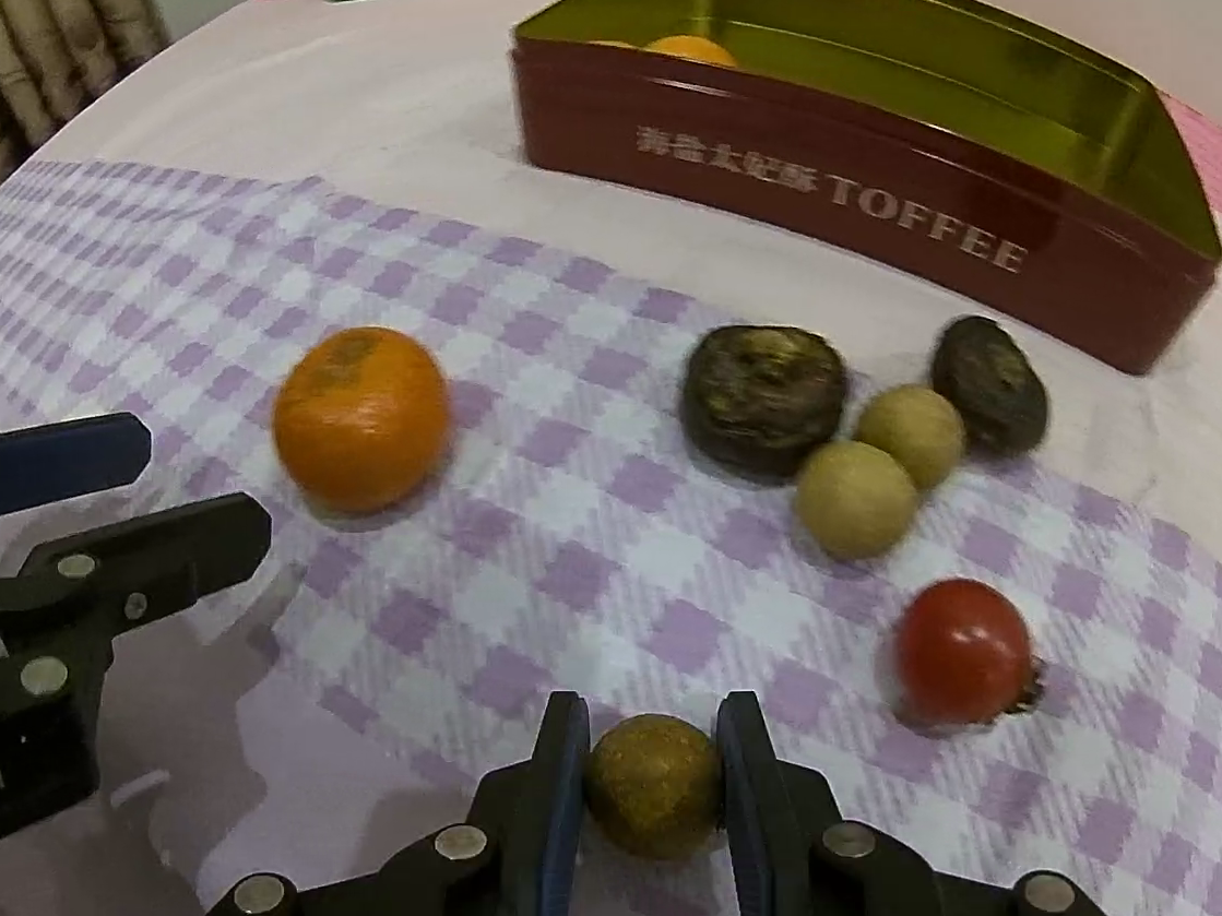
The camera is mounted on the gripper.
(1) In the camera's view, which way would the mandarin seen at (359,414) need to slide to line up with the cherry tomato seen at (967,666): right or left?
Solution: Right
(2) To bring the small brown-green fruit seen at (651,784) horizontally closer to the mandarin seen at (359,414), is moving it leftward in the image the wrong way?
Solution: No
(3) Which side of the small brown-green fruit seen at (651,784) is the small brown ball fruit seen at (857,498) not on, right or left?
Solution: Left
